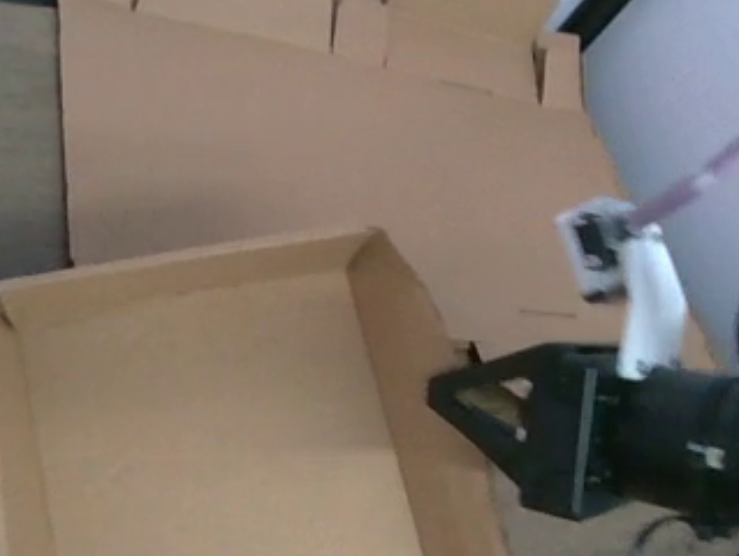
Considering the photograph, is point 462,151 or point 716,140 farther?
point 716,140

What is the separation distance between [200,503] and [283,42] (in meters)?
0.462

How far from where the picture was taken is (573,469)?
0.355 m

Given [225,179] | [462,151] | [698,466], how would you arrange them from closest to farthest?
[698,466], [225,179], [462,151]

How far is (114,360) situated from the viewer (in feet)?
1.483

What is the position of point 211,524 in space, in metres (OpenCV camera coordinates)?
(-0.078, 0.122, 0.444)

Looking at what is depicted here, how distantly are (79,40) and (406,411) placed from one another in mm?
390

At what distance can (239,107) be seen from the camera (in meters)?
0.711

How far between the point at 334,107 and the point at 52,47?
0.772ft

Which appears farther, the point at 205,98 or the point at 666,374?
the point at 205,98

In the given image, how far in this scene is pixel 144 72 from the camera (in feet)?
2.232

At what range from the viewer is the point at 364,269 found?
496mm

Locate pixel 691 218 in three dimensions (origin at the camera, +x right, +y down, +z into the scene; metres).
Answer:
(0.321, -0.059, 0.935)

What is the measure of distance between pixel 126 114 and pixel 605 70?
57.6 cm

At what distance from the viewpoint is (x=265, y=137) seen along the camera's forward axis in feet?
2.319

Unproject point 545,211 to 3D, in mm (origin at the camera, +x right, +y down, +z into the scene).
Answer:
(157, -59, 835)

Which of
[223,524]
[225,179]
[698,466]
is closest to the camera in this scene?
[698,466]

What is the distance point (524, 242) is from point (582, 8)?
350 mm

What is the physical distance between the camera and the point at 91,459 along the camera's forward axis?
1.425 feet

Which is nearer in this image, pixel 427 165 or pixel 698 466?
pixel 698 466

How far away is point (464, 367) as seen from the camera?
44.4 centimetres

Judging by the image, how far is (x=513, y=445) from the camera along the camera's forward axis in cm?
39.9

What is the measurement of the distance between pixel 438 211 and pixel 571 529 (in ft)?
0.888
